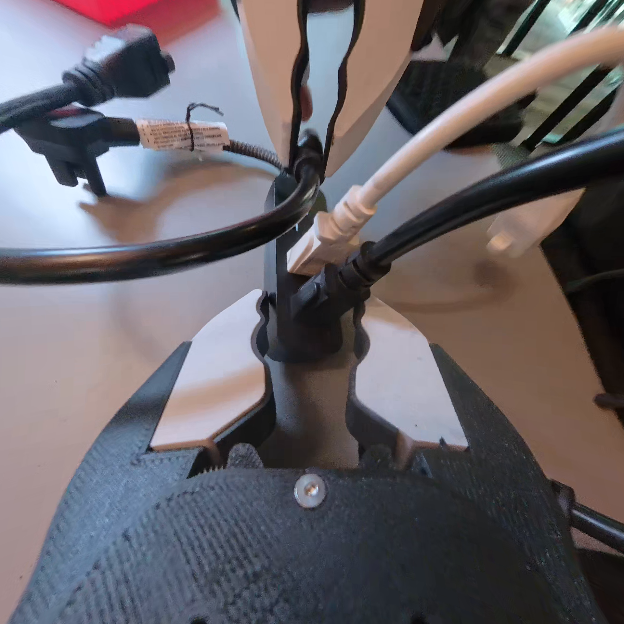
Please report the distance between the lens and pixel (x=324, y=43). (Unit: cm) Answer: Its depth is about 31.1 centimeters.
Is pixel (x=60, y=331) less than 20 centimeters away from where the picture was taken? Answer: Yep.
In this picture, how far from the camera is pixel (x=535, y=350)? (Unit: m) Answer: It's roughly 0.199 meters from the lens.
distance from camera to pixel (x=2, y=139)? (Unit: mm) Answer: 170 millimeters.
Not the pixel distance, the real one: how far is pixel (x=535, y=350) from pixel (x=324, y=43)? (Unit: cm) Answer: Around 39.8 centimeters.
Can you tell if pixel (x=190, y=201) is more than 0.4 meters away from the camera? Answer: Nope.
